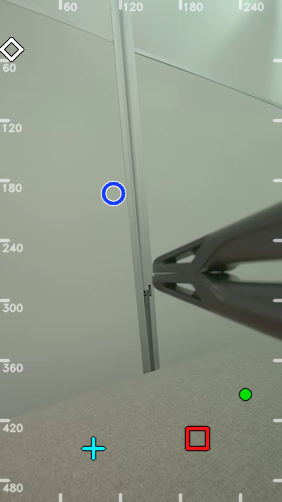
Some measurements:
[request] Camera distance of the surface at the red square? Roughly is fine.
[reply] 23 centimetres
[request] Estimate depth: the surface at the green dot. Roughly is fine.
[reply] 30 centimetres
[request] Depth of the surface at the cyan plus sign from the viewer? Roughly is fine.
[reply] 23 centimetres
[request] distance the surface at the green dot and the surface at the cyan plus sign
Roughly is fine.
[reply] 18 centimetres
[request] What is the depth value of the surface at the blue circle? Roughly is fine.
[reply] 76 centimetres
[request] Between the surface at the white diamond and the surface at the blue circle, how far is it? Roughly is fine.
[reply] 43 centimetres
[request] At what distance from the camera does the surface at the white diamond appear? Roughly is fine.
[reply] 66 centimetres
